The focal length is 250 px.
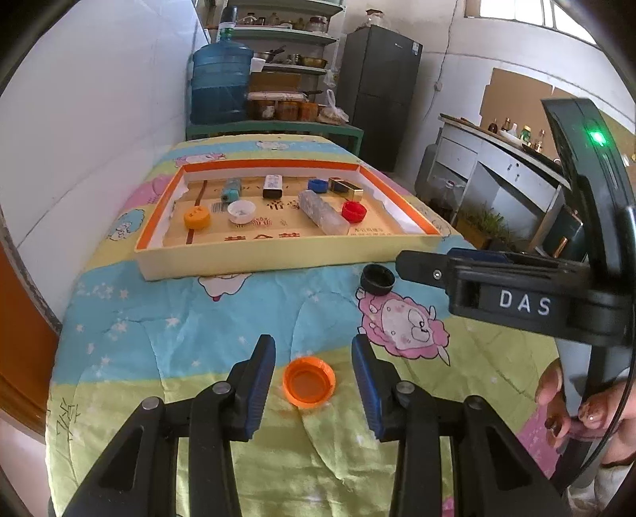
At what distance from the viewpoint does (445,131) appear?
114.8 cm

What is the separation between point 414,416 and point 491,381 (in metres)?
0.15

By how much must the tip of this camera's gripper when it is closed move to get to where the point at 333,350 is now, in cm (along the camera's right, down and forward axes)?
(1.3, 1.4, 2.9)

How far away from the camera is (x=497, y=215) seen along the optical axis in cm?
116.2

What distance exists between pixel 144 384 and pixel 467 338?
251mm

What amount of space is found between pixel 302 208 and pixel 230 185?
103mm

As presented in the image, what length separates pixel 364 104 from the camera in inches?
65.29

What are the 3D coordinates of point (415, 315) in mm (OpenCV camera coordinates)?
(86, 32, 193)

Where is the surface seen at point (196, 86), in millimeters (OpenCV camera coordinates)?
(-495, -799, 688)

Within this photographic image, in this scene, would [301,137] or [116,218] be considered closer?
[116,218]

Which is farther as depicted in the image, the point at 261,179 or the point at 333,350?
the point at 261,179

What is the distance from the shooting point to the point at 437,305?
206 mm

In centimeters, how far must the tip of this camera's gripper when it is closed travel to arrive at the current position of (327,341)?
3.7

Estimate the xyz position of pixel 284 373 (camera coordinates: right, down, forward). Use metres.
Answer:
(-0.018, 0.054, 0.132)

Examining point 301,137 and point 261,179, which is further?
point 301,137

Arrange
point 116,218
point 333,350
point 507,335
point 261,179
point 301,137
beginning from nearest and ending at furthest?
point 333,350, point 507,335, point 116,218, point 261,179, point 301,137

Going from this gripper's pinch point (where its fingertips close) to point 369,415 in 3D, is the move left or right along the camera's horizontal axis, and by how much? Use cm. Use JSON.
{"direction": "right", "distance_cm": 2.1}

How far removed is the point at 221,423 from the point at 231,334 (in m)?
0.10

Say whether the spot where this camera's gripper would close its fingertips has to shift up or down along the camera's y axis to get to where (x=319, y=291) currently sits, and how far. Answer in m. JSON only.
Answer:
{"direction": "up", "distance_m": 0.024}

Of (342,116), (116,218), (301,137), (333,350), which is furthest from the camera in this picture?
(342,116)

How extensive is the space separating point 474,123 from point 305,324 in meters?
2.16

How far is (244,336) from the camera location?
15.8cm

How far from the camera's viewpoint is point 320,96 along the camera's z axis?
1734 mm

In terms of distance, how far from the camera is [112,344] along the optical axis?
127mm

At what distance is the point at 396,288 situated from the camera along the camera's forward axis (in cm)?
21.5

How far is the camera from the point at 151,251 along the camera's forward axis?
0.517 feet

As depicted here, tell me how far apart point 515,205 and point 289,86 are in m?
1.45
